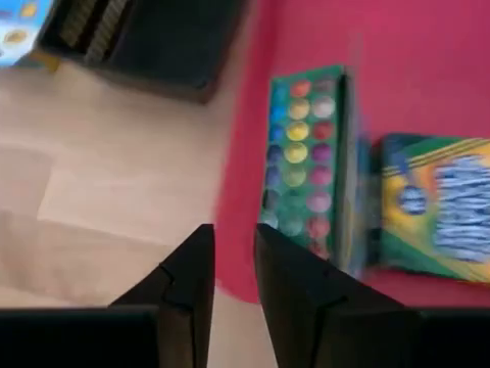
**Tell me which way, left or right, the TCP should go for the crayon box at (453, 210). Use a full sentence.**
In this image, the crayon box at (453, 210) sits on the gripper's right.

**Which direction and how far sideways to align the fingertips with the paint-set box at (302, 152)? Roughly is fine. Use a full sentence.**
The TCP must translate sideways to align with the paint-set box at (302, 152), by 24 mm to the right.

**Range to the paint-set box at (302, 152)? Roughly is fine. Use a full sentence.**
Relative to the camera, the paint-set box at (302, 152) sits at a depth of 119 mm.

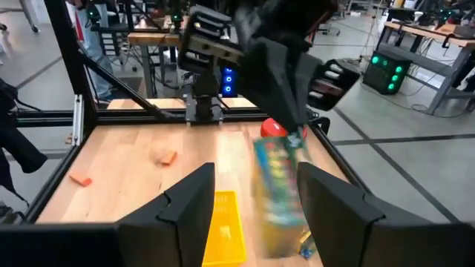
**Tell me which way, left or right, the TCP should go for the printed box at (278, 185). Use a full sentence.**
In this image, the printed box at (278, 185) sits on the gripper's right.

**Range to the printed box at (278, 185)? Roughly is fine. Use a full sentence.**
Relative to the camera, the printed box at (278, 185) sits at a depth of 174 mm.

